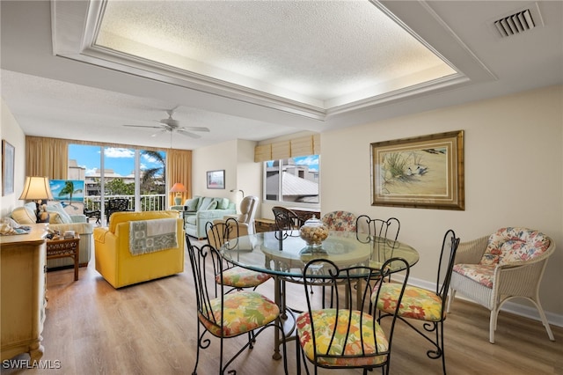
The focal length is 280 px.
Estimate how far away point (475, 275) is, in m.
2.534
